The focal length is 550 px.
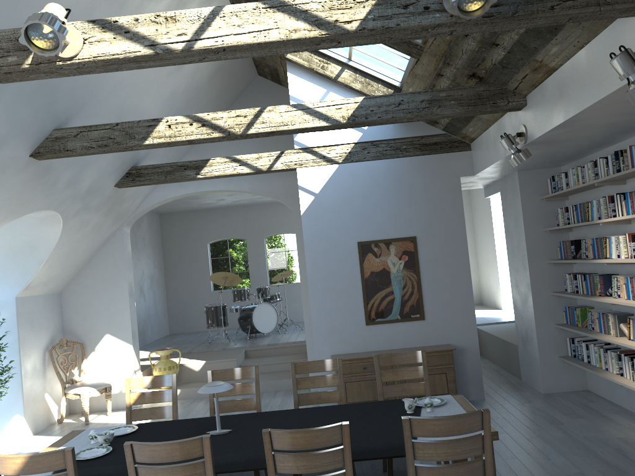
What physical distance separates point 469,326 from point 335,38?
4698mm

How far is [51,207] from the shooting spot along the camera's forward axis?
6113 millimetres

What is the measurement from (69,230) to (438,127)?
189 inches

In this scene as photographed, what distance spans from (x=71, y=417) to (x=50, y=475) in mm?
5577

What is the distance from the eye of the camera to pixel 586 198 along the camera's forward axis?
6.30 meters

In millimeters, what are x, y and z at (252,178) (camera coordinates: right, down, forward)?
(-982, -889, 8253)

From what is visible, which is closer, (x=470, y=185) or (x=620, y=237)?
(x=620, y=237)

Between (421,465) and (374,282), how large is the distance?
13.1 ft

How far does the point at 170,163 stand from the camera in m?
7.02

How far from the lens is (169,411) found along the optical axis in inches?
191

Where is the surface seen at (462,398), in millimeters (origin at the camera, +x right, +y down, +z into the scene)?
(1100, 1218, 4177)

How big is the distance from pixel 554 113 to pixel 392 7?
2.05 meters

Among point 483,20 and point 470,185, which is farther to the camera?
point 470,185

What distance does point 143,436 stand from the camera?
13.0 feet

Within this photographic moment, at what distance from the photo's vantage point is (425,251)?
6.87 meters

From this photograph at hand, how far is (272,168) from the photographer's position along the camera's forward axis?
6983mm

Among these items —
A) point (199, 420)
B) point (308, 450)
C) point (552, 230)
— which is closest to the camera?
point (308, 450)

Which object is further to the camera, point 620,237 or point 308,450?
point 620,237

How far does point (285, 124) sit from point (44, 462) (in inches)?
128

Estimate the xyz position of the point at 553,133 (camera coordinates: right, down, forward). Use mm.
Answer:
(2010, -890, 4686)

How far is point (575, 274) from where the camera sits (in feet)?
21.0

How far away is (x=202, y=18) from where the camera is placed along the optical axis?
9.96 ft

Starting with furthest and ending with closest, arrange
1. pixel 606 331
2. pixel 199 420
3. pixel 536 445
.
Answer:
pixel 606 331 > pixel 536 445 > pixel 199 420
